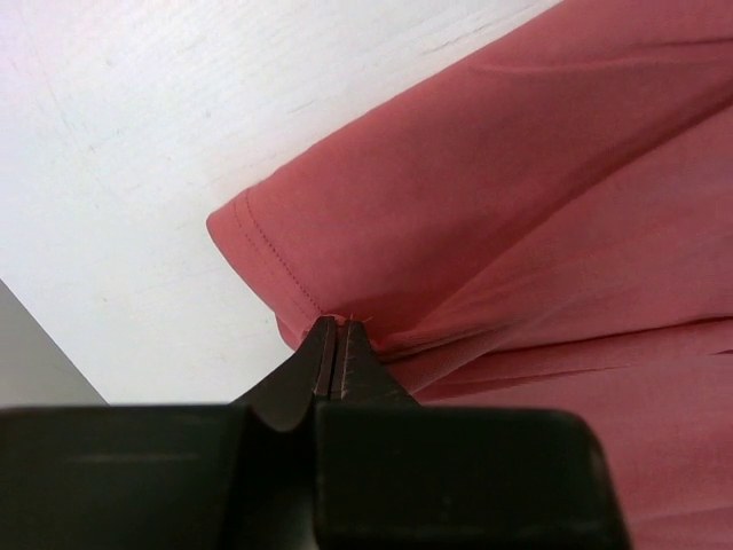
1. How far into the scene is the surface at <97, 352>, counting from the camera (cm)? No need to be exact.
~27 centimetres
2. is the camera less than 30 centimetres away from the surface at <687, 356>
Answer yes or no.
yes
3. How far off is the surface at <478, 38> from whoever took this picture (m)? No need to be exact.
~0.12 metres
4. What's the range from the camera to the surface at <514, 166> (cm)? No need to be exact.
~13 centimetres
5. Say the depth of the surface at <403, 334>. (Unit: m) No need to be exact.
~0.16 metres
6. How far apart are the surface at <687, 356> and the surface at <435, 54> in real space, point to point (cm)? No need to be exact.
~13 centimetres
